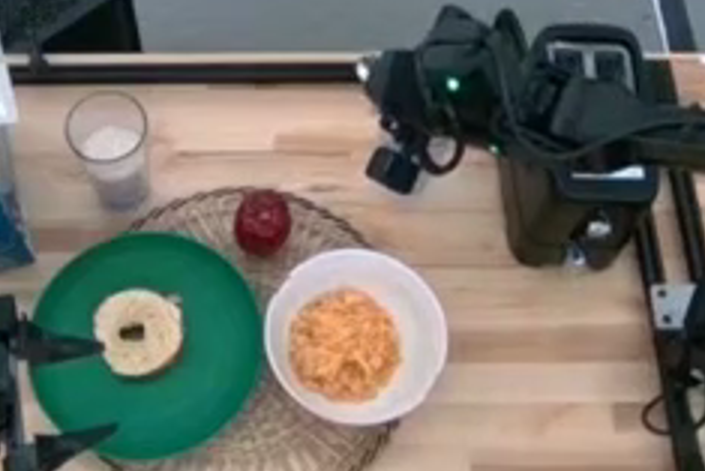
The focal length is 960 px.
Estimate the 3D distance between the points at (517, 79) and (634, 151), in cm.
10.9
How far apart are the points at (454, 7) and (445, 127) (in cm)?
12.1
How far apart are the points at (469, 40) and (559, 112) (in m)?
0.094
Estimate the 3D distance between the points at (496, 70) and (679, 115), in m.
0.144
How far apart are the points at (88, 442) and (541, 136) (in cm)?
45.9
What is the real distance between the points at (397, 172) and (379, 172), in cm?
1.9
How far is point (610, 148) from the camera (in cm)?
75.9
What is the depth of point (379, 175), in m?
0.904
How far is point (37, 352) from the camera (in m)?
0.863
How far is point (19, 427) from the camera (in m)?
0.821
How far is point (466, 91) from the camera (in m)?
0.788
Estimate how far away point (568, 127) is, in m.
0.768
